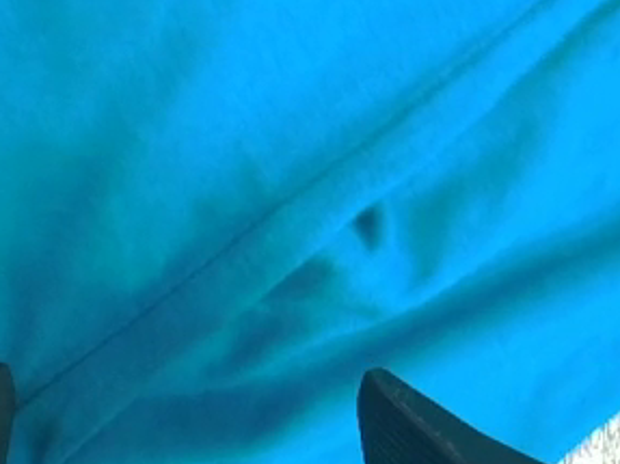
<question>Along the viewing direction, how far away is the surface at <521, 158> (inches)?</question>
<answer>7.3 inches.</answer>
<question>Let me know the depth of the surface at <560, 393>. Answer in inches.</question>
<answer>8.7 inches.</answer>
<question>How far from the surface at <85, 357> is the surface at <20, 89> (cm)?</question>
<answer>5.1 centimeters.</answer>
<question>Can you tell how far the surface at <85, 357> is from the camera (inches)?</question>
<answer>5.9 inches.</answer>
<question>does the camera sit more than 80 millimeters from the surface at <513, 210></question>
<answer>Yes.</answer>
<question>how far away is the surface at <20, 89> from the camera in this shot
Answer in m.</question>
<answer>0.126 meters.</answer>
